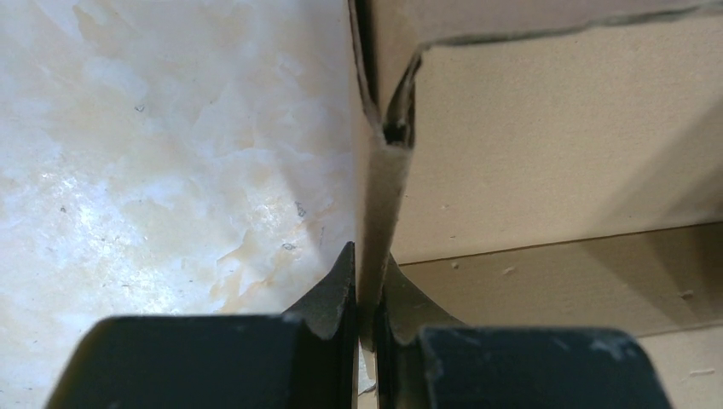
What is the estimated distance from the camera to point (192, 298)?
22.0cm

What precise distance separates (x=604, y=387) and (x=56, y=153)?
0.730ft

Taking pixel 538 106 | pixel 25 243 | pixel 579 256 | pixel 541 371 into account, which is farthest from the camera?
pixel 579 256

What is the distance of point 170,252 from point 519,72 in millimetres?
200

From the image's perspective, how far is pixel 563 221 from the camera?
0.225m

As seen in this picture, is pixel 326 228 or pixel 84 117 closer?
pixel 84 117

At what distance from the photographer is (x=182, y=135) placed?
0.188 meters

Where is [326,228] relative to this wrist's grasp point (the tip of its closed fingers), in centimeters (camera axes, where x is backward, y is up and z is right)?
(-8.7, 0.4, -2.6)

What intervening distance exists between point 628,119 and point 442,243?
11.2 cm

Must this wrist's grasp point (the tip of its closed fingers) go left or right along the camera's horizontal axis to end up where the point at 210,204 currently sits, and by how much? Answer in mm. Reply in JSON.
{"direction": "left", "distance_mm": 88}

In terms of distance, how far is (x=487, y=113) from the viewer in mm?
160

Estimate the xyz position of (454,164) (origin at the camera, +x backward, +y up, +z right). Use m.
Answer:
(-0.179, 0.019, 0.042)

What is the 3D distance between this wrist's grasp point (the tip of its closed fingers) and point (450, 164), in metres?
0.063

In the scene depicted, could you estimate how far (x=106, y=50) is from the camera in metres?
0.165

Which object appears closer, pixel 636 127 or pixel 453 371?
pixel 453 371

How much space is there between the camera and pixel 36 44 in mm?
157

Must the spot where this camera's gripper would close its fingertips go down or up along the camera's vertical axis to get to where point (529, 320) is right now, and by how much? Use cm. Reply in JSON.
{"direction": "down", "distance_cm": 5.0}

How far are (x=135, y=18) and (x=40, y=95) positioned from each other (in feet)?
0.179

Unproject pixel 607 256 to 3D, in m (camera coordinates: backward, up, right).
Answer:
(-0.239, -0.034, 0.157)

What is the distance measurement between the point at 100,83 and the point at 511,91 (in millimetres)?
185

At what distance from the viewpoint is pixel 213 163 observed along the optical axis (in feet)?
0.651

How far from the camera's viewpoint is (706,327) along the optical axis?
22.1 cm

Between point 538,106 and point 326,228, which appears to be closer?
point 538,106

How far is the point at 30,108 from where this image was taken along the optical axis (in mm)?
163

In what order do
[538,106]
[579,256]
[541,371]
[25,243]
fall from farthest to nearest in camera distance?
[579,256] → [25,243] → [538,106] → [541,371]

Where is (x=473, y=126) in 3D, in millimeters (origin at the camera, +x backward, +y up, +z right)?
(-164, 35, 47)

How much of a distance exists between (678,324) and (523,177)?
0.143 m
